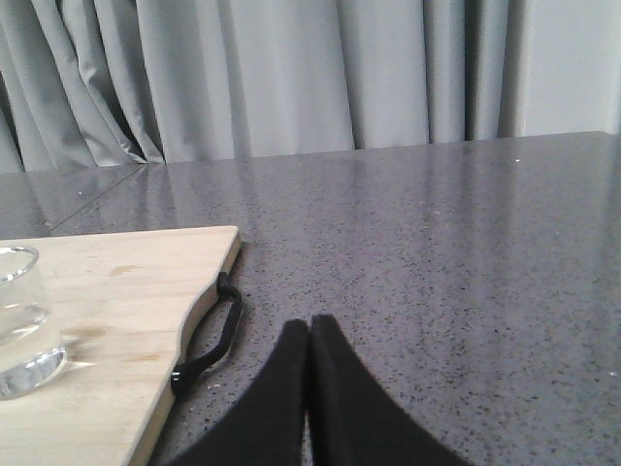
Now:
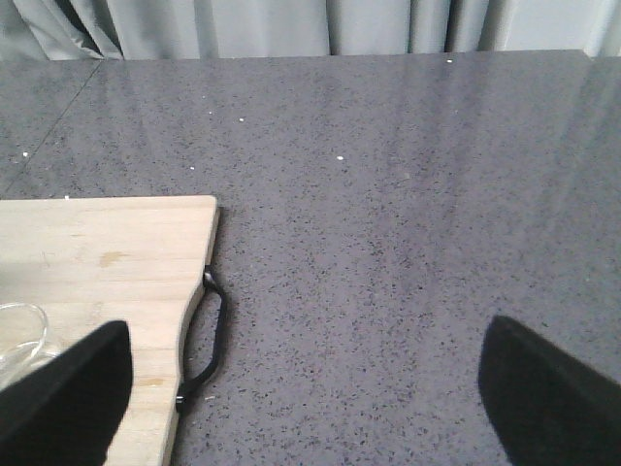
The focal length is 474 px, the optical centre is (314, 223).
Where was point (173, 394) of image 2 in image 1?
[168, 367]
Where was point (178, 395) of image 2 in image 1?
[174, 370]
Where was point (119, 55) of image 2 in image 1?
[161, 159]
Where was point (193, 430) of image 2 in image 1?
[190, 416]
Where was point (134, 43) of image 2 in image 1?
[176, 147]
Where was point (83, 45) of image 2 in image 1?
[130, 150]
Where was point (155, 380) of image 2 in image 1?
[151, 356]
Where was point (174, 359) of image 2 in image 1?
[174, 339]
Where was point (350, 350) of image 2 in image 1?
[384, 340]
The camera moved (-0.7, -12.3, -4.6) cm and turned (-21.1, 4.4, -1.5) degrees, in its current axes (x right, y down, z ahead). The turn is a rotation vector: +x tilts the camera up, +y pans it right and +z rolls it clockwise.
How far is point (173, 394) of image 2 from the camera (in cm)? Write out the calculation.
Match in image 1: (168, 367)
Lens distortion: small
Corrected for the turn = (168, 367) rotated by (21.1, -4.4, 1.5) degrees = (132, 185)
Parallax in y = 185 - 394 = -209 px
Pixels from centre = 185 - 223 = -38 px
Depth = (focal length * move down - pixels from centre * move ahead) / parallax = (474 * (-12.3) - (-38) * (-4.6)) / (-209) = (-5830.2 - 174.8) / (-209) = -6005 / (-209) = 28.7 cm
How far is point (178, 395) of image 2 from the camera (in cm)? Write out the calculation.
Match in image 1: (174, 370)
Lens distortion: small
Corrected for the turn = (174, 370) rotated by (21.1, -4.4, 1.5) degrees = (138, 188)
Parallax in y = 188 - 395 = -207 px
Pixels from centre = 188 - 223 = -35 px
Depth = (focal length * move down - pixels from centre * move ahead) / parallax = (474 * (-12.3) - (-35) * (-4.6)) / (-207) = (-5830.2 - 161) / (-207) = -5991.2 / (-207) = 28.9 cm
